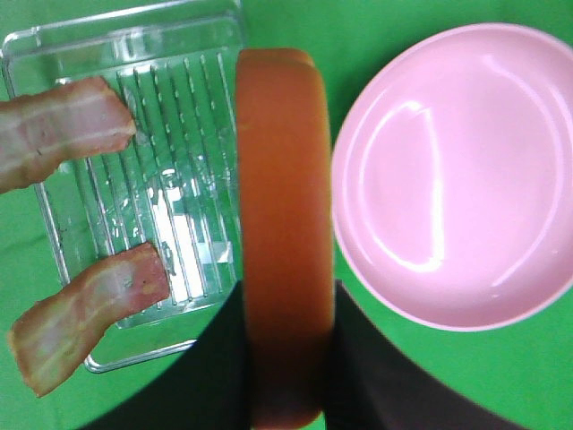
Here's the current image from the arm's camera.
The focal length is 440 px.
the depth at point (145, 406)?
0.065 m

depth of point (500, 154)
0.329 m

Estimate the distance between the camera and point (459, 103).
0.318 m

depth from camera for point (388, 98)
0.303 m

Distance of point (504, 341) from the lens?
0.355 m

How much is the distance from point (500, 154) to point (358, 255)?
0.131 m

Does point (382, 200) fall at a range of less than 0.19 m from the camera? Reply YES or NO.
NO

